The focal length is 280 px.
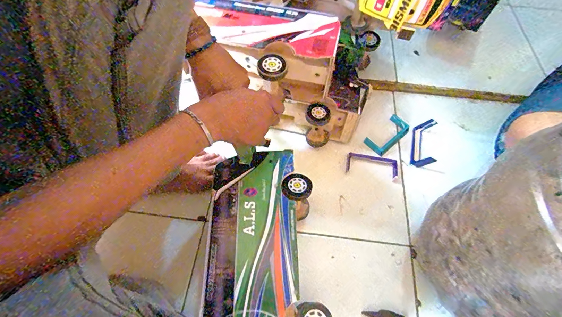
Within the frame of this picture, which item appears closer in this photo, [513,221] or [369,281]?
[513,221]

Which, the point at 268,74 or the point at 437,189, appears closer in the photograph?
the point at 268,74

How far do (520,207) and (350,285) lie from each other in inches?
11.60

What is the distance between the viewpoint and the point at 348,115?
55.0 cm

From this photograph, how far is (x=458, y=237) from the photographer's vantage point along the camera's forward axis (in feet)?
1.239

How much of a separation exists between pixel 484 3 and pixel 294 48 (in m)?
0.523

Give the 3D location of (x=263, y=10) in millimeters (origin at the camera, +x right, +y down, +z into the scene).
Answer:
(-34, -285, 531)

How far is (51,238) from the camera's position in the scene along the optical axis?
0.824 feet

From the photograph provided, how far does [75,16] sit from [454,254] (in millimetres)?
519

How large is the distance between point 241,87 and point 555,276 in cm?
41.6

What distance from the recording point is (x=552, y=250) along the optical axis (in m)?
0.252

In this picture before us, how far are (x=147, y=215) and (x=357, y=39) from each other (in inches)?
22.74

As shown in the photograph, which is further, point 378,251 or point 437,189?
point 437,189

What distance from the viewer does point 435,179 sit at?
586 mm

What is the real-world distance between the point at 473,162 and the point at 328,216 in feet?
1.120

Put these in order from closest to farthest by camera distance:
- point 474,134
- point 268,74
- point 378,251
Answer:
point 268,74, point 378,251, point 474,134

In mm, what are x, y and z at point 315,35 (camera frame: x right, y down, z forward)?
(61, -218, 489)

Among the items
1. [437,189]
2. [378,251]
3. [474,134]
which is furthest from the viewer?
[474,134]

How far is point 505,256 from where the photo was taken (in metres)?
0.296

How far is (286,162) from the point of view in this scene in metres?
0.483

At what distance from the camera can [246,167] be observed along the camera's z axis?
0.476m

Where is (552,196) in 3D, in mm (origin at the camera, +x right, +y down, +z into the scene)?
(254, 36, 258)

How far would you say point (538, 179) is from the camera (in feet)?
0.893
